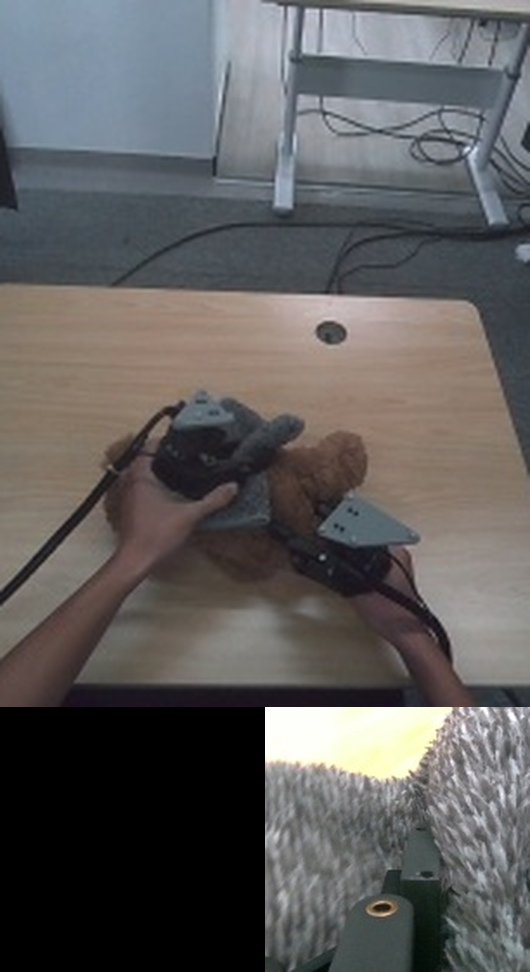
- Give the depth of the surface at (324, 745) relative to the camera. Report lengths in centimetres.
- 33.9 centimeters
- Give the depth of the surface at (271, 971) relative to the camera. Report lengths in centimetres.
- 6.3 centimeters
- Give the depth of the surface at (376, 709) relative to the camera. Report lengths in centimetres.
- 38.7 centimeters
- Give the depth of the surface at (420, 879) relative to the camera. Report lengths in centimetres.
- 8.2 centimeters
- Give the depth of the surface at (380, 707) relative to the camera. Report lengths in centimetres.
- 39.0 centimeters
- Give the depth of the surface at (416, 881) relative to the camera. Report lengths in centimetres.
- 8.3 centimeters
